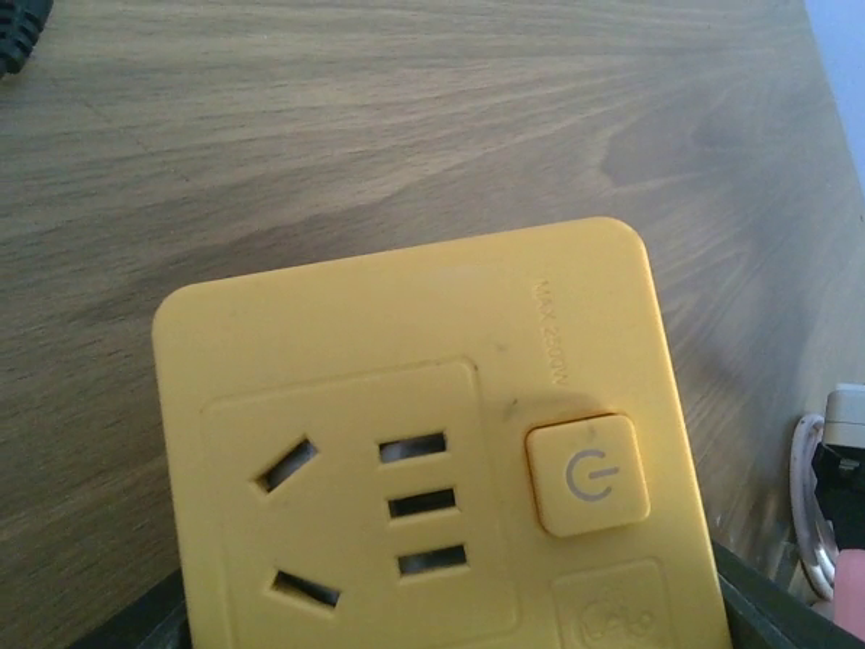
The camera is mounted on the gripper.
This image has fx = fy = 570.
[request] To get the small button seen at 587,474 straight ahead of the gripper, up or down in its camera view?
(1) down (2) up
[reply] (2)
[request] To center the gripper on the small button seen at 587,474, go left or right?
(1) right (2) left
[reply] (1)
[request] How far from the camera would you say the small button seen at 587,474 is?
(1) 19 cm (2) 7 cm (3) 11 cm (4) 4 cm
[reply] (2)
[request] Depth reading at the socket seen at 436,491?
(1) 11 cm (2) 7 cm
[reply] (2)
